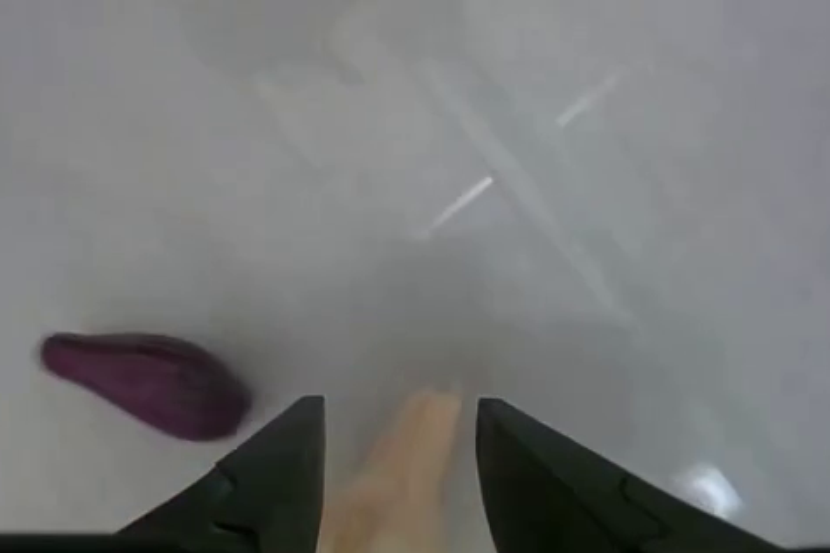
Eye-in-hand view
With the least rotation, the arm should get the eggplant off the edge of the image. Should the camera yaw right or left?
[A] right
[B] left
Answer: [A] right
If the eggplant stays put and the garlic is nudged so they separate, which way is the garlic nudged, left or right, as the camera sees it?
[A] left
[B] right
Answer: [B] right
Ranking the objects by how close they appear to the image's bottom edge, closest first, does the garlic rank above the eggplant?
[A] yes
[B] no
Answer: [A] yes
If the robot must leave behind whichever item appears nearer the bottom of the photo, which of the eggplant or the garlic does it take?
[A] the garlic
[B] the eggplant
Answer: [B] the eggplant
